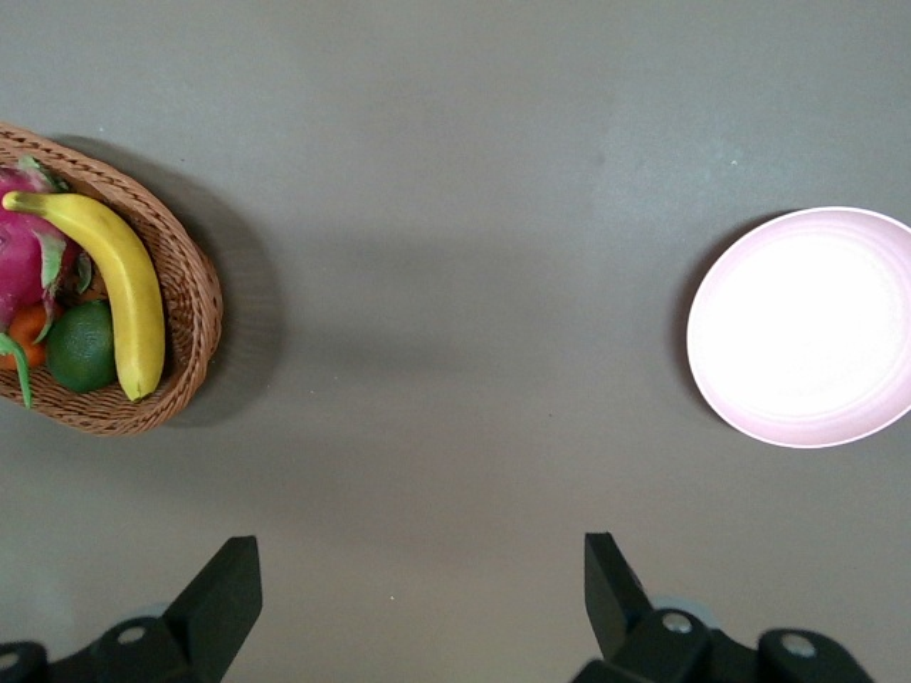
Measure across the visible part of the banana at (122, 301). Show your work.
Actual span ≈ 16.4 cm
Edges: (52, 194), (163, 363)
Span in pixels = √((163 - 52)² + (363 - 194)²) = 202 px
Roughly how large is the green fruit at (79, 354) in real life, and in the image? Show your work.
Actual span ≈ 7.8 cm
Edges: (76, 306), (83, 391)
Span in pixels = √((83 - 76)² + (391 - 306)²) = 85 px
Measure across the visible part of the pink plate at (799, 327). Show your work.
Actual span ≈ 19.6 cm
Edges: (799, 211), (799, 447)
Span in pixels = 447 - 211 = 236 px
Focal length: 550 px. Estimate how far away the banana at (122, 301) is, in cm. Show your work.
Depth = focal length × actual span / span in pixels = 550 × 16.4 / 202 = 44.7 cm
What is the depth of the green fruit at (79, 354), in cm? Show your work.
Depth = focal length × actual span / span in pixels = 550 × 7.8 / 85 = 50.5 cm
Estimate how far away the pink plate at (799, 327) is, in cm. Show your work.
Depth = focal length × actual span / span in pixels = 550 × 19.6 / 236 = 45.7 cm
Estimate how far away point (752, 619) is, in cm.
52.5
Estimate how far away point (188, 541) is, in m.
0.605
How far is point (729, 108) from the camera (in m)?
0.431
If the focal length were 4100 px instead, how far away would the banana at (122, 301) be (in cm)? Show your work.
Depth = focal length × actual span / span in pixels = 4100 × 16.4 / 202 = 332.9 cm
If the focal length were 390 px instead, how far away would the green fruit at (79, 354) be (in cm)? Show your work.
Depth = focal length × actual span / span in pixels = 390 × 7.8 / 85 = 35.8 cm
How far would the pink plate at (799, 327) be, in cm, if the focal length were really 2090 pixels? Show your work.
Depth = focal length × actual span / span in pixels = 2090 × 19.6 / 236 = 173.6 cm
